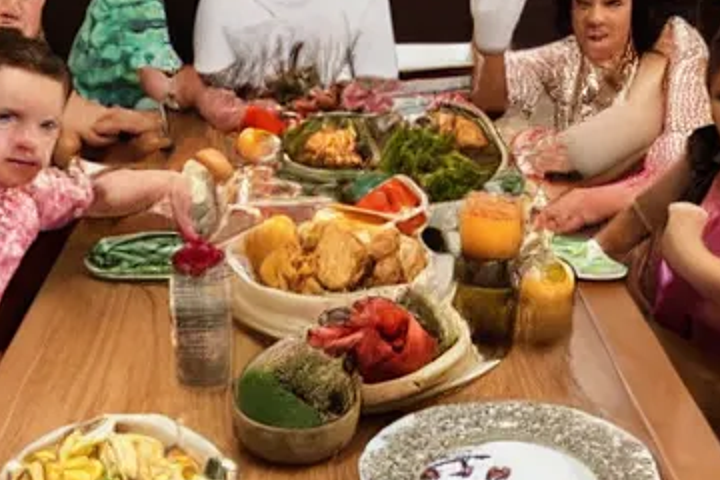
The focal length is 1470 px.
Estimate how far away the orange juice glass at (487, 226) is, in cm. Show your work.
Edges: (490, 192), (490, 261)
Real size ≈ 9.2 cm
Size in the image = 261 - 192 = 69 px
Depth = focal length · real size / size in the image = 1470 · 9.2 / 69 = 196.0 cm
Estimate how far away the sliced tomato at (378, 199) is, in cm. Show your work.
Edges: (356, 203), (391, 203)
Real size ≈ 5.3 cm
Size in the image = 391 - 356 = 35 px
Depth = focal length · real size / size in the image = 1470 · 5.3 / 35 = 222.6 cm
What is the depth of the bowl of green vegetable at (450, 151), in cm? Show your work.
Edges: (381, 169), (485, 117)
Real size ≈ 20.2 cm
Size in the image = √((485 - 381)² + (169 - 117)²) = 116 px
Depth = focal length · real size / size in the image = 1470 · 20.2 / 116 = 256.0 cm
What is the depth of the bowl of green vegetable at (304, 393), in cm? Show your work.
Edges: (232, 400), (361, 400)
Real size ≈ 13.9 cm
Size in the image = 361 - 232 = 129 px
Depth = focal length · real size / size in the image = 1470 · 13.9 / 129 = 158.4 cm
